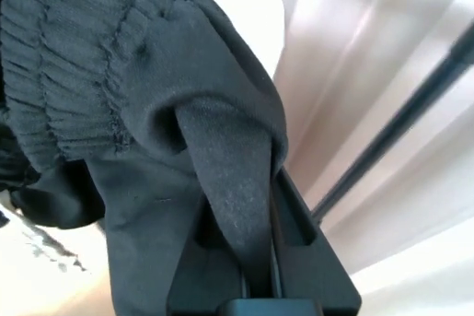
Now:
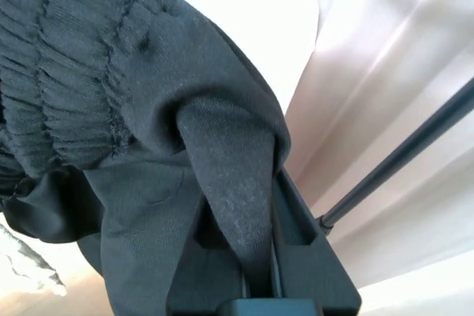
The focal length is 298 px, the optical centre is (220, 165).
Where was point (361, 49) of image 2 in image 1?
[338, 32]
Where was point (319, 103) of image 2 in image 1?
[303, 89]
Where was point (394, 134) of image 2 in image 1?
[377, 111]
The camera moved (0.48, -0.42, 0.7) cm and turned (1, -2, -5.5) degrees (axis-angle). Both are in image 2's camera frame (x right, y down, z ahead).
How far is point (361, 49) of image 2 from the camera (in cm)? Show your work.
In image 1: (338, 32)
Lens distortion: small
With the camera's turn undone = (338, 32) rotated by (-1, 2, 5.5) degrees = (361, 49)
Parallax in x = 361 − 361 = 0 px, too small to triangulate
Estimated depth ≈ 48.6 cm
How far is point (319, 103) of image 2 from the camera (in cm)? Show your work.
In image 1: (303, 89)
Lens distortion: small
With the camera's turn undone = (303, 89) rotated by (-1, 2, 5.5) degrees = (321, 103)
Parallax in x = 321 − 319 = 2 px, too small to triangulate
Estimated depth ≈ 60.6 cm
